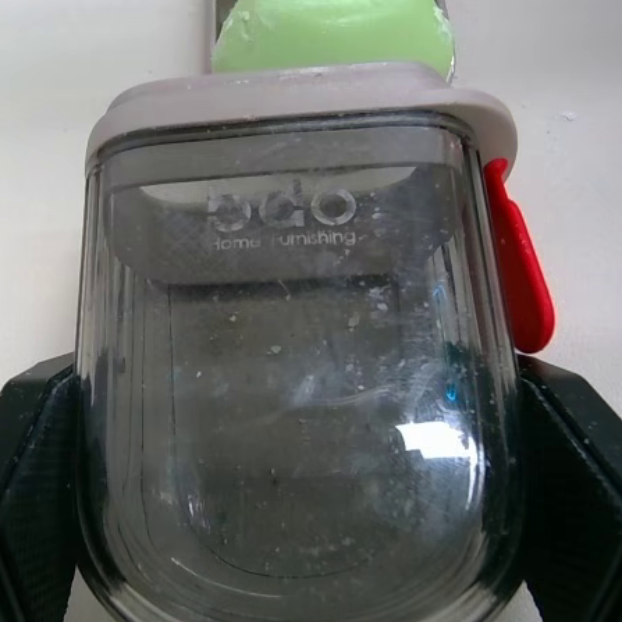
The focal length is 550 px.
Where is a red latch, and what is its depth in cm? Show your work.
Location: (521, 272)
Endpoints: (493, 160), (540, 349)
Span in pixels = √((540 − 493)² + (349 − 160)²) = 195 px
Real span ≈ 3.2 cm
Distance = focal length × real span / span in pixels = 550 × 3.2 / 195 = 9.0 cm
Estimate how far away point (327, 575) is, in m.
0.070
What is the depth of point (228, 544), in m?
0.073
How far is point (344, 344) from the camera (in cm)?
7.6
